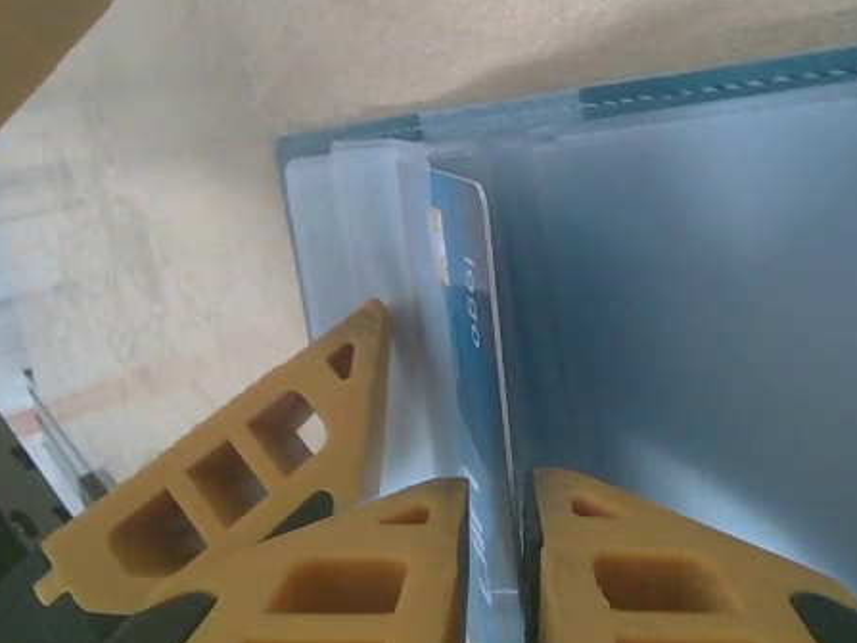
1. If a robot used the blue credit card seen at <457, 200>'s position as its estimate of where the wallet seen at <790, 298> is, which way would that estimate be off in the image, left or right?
Left.
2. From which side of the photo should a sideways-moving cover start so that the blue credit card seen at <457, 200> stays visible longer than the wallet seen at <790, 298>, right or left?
Right.
